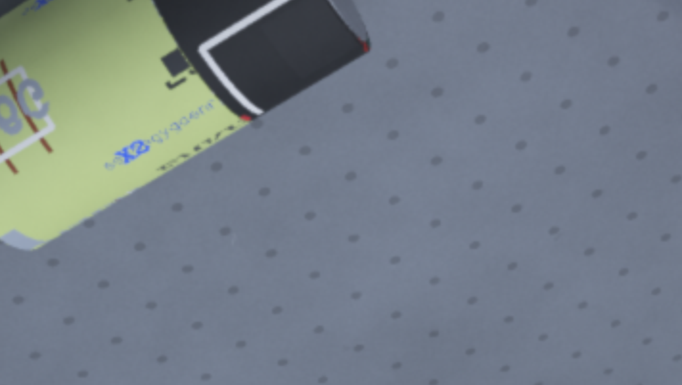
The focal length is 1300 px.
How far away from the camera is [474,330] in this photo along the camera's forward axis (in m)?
0.281

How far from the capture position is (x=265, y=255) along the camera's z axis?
252 millimetres

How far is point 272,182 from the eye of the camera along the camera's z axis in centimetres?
24.0

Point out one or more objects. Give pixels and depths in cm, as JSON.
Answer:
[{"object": "battery", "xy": [138, 60], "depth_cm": 17.8}]

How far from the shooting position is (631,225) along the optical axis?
0.883 feet
